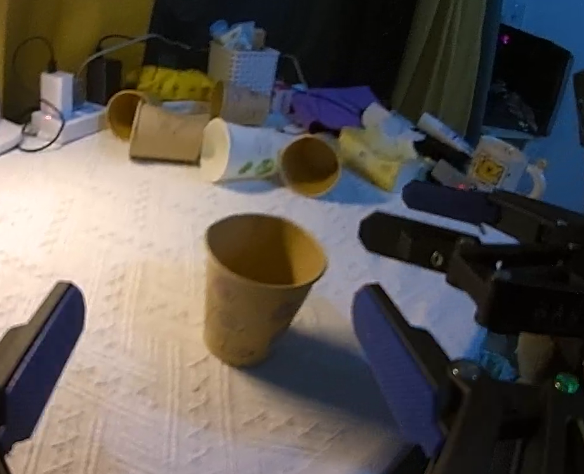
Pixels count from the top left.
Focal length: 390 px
1. Compute the depth of the point at <475, 299> in camera coordinates. Roughly is fine.
13 cm
2. Compute the depth of the point at <106, 396> in camera coordinates. Roughly is fine.
20 cm
3. Compute the depth of the point at <477, 105> in camera coordinates. Roughly is fine.
117 cm
